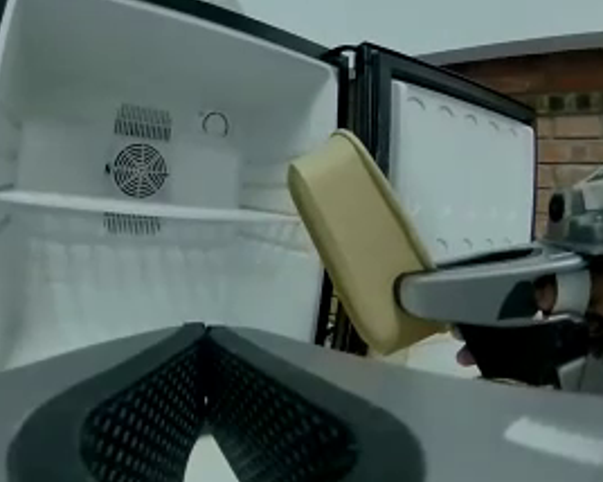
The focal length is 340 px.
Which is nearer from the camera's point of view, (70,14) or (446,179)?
(70,14)

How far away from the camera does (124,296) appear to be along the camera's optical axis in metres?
0.469

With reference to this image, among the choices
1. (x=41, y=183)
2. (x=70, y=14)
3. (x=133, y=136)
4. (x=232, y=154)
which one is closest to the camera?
(x=70, y=14)

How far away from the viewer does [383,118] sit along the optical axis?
1.255ft

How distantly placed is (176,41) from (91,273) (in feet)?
1.136

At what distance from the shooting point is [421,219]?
0.441m

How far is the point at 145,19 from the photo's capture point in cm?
25.4

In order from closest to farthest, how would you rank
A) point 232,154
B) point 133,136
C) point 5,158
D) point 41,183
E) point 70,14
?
point 70,14, point 5,158, point 41,183, point 133,136, point 232,154

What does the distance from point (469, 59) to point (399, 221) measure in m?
0.785

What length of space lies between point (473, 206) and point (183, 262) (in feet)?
1.456

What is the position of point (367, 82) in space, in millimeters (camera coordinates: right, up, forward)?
(85, 181, 377)

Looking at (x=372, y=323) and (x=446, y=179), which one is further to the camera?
(x=446, y=179)

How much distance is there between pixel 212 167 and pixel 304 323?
10.95 inches

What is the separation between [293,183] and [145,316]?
0.384 metres

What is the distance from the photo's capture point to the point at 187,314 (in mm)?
537

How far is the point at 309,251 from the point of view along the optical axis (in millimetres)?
437

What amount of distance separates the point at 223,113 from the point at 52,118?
0.273 m

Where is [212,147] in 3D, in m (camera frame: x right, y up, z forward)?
(-0.141, 0.150, 0.521)

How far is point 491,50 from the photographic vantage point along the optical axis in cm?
70.3

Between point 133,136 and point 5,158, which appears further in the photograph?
point 133,136

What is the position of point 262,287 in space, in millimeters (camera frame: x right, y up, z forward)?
(-56, -69, 507)

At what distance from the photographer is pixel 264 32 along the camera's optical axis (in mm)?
326

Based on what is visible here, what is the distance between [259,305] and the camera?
0.513m
